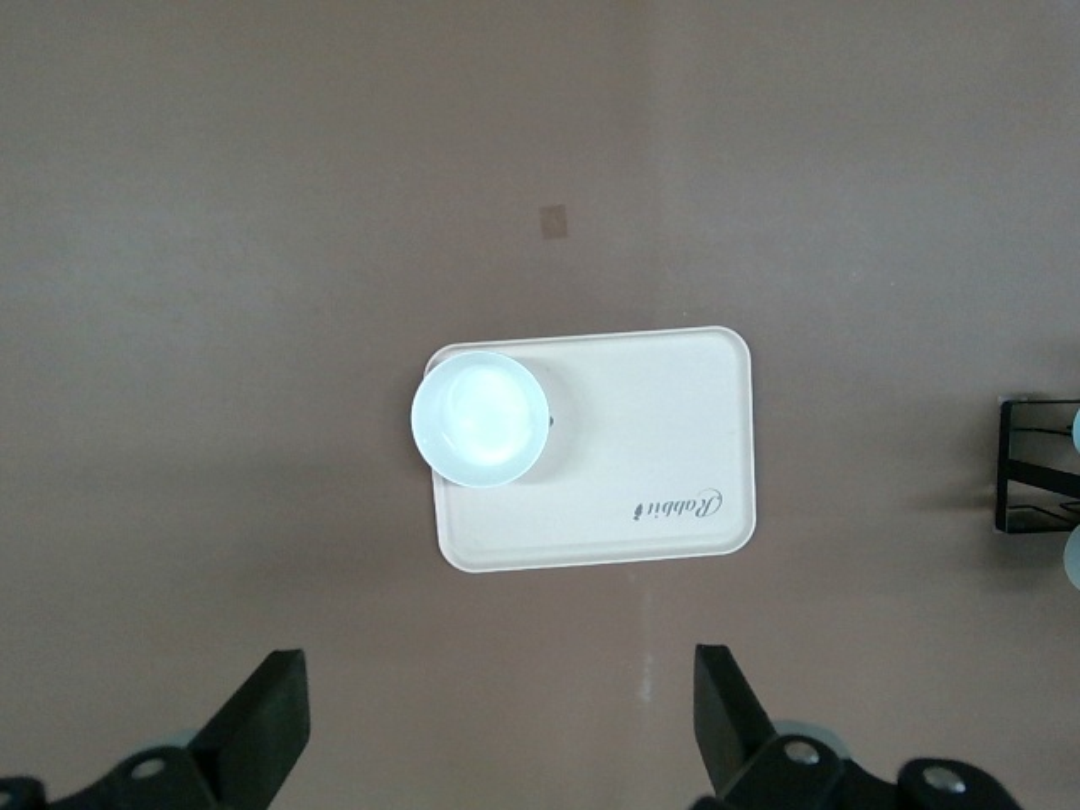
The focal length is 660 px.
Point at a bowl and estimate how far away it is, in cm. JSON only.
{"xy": [481, 417], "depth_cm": 60.5}
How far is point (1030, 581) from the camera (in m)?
0.650
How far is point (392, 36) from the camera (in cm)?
58.3
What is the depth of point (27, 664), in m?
0.641
